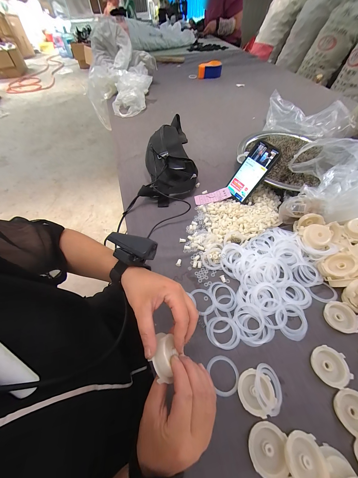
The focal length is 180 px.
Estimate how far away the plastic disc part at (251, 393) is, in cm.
27.6
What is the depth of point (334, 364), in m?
0.285
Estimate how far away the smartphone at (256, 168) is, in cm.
48.7
